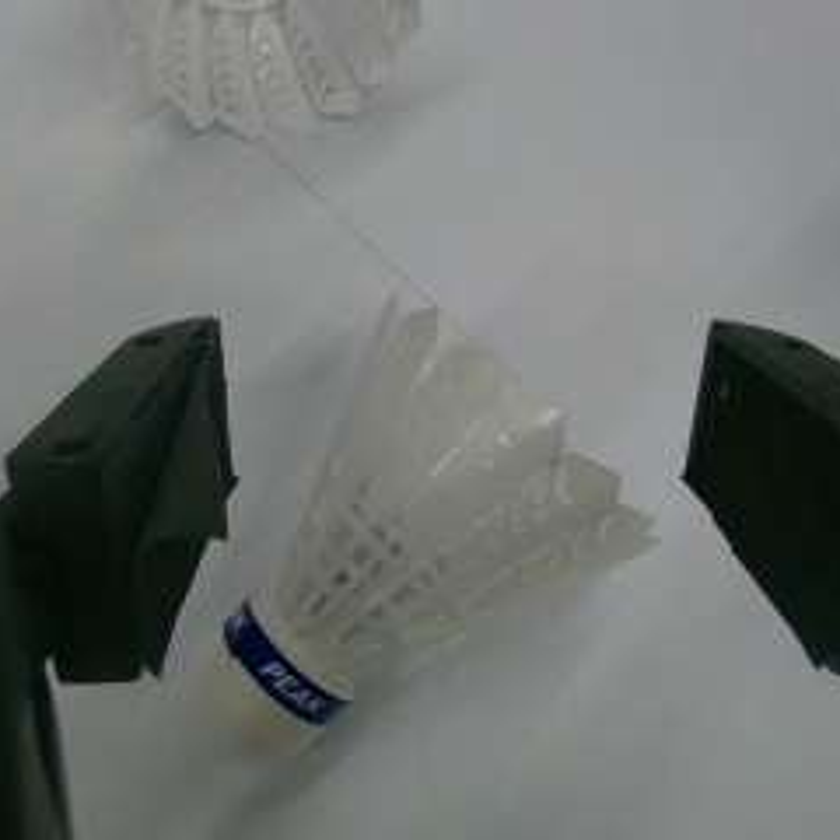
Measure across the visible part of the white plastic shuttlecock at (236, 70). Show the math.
Real span ≈ 5.6 cm
Endpoints: (148, 70), (390, 70)
Apparent span = 390 − 148 = 242 px
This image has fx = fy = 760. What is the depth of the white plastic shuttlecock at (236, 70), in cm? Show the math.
Distance = focal length × real span / apparent span = 760 × 5.6 / 242 = 17.6 cm
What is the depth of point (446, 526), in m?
0.115
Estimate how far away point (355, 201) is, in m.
0.176
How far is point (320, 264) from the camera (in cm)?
17.0
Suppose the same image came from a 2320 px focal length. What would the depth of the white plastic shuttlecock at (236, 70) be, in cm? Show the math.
Distance = focal length × real span / apparent span = 2320 × 5.6 / 242 = 53.7 cm
